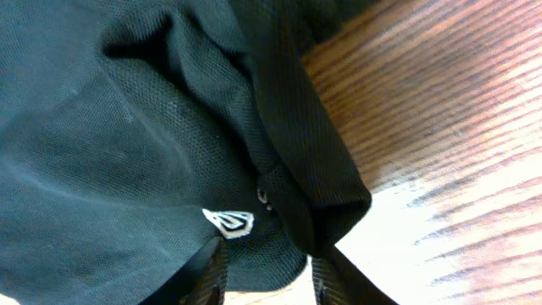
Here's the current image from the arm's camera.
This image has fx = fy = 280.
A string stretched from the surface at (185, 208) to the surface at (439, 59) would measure 9.8 cm.
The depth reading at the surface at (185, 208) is 10.3 cm.
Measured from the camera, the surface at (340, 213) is 9.0 cm away.
